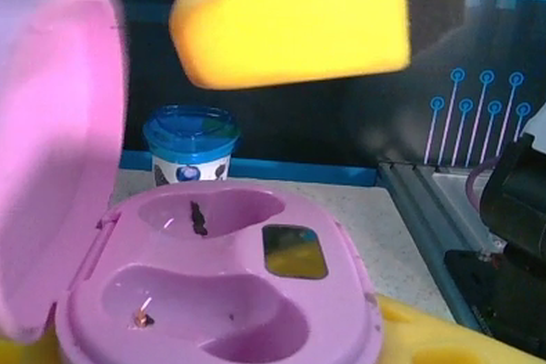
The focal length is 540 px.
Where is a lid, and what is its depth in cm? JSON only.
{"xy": [183, 134], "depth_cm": 48.8}
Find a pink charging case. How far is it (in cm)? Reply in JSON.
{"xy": [199, 352], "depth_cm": 5.4}
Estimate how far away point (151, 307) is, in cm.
6.8
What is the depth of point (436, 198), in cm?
61.8
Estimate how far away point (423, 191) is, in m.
0.635
